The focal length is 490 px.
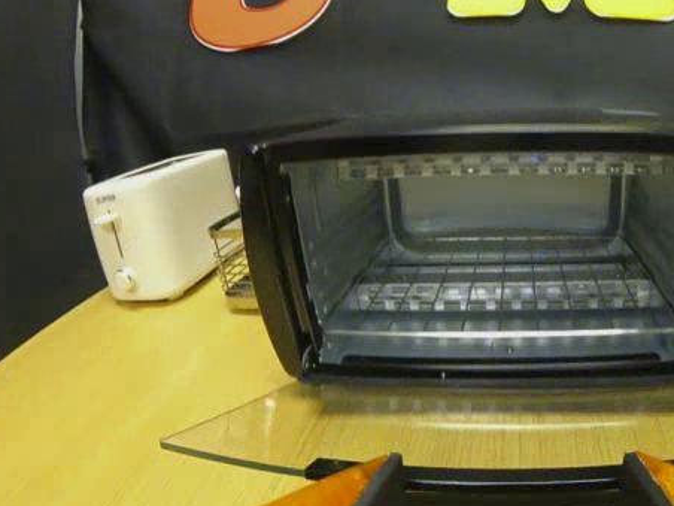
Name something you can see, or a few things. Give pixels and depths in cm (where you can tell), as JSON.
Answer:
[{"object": "table", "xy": [54, 442]}, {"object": "rack", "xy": [501, 285], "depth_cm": 36.6}]

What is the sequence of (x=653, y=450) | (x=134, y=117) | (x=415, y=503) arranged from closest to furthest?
1. (x=415, y=503)
2. (x=653, y=450)
3. (x=134, y=117)

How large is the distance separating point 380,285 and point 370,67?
0.41 metres

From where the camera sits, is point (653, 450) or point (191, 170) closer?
point (653, 450)

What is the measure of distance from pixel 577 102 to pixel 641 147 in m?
0.43

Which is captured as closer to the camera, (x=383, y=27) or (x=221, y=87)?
(x=383, y=27)

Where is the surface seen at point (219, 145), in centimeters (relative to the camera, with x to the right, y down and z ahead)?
(-20.3, -19.2, 75.1)

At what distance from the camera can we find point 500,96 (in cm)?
58.3

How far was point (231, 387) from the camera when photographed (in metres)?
0.36

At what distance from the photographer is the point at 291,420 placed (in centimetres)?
30.6

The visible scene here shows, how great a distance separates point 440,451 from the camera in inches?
9.86

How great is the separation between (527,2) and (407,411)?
0.59m

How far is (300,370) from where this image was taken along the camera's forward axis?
31.4 cm

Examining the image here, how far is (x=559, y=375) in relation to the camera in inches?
10.21

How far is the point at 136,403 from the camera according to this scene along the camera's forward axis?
0.35 metres

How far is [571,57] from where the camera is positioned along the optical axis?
0.53 m

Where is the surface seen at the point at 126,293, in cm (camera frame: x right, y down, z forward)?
(-26.3, 4.8, 53.6)

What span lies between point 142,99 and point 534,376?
0.81m
